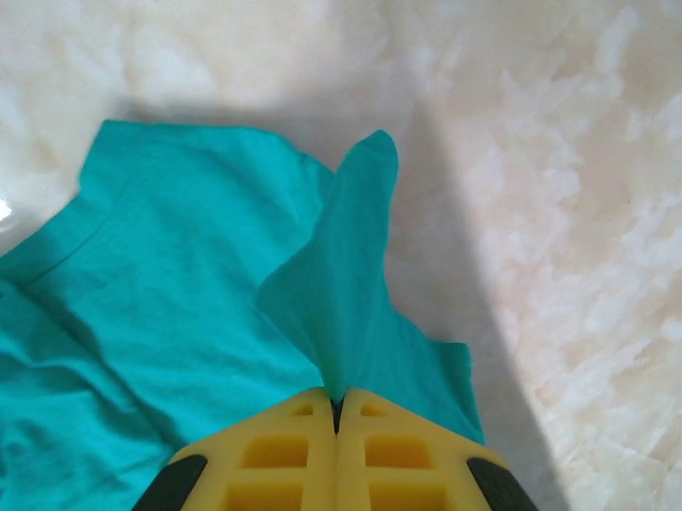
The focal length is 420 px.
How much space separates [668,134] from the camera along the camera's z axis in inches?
7.64

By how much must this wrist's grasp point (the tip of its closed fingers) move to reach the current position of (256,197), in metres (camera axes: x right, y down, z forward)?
(-0.032, -0.059, 0.076)

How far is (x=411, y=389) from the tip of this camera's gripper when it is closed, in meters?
0.112

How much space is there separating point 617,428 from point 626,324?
0.083 m

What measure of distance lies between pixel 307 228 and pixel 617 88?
148 mm

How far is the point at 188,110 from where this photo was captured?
15.5 cm

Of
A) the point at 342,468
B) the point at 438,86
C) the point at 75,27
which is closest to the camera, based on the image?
the point at 342,468

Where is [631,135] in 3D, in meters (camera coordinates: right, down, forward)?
(0.137, -0.057, 0.191)

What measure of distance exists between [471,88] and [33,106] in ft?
0.539

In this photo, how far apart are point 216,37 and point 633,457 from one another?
0.355 m

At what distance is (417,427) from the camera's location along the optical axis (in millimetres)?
74

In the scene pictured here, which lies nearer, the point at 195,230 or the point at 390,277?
the point at 195,230

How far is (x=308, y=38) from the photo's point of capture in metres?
0.153

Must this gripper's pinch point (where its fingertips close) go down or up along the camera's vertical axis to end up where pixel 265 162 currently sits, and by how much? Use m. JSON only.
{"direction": "up", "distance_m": 0.072}

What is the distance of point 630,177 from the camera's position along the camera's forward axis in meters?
0.199

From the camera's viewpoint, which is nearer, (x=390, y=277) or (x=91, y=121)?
(x=91, y=121)

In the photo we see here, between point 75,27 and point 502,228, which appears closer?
point 75,27

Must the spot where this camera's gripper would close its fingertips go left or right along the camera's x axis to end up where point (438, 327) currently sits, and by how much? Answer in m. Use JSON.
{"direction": "right", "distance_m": 0.052}

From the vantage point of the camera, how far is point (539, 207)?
19.7 centimetres

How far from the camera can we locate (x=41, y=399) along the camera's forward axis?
0.596ft

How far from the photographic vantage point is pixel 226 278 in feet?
0.595

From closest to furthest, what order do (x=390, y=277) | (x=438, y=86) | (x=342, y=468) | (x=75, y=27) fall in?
(x=342, y=468)
(x=75, y=27)
(x=438, y=86)
(x=390, y=277)

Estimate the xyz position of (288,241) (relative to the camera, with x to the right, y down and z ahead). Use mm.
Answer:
(-19, -8, 177)

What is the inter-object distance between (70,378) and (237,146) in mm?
127

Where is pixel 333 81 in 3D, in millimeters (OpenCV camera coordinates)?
(0, -68, 160)

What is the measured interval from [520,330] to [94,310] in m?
0.208

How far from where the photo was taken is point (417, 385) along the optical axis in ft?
0.655
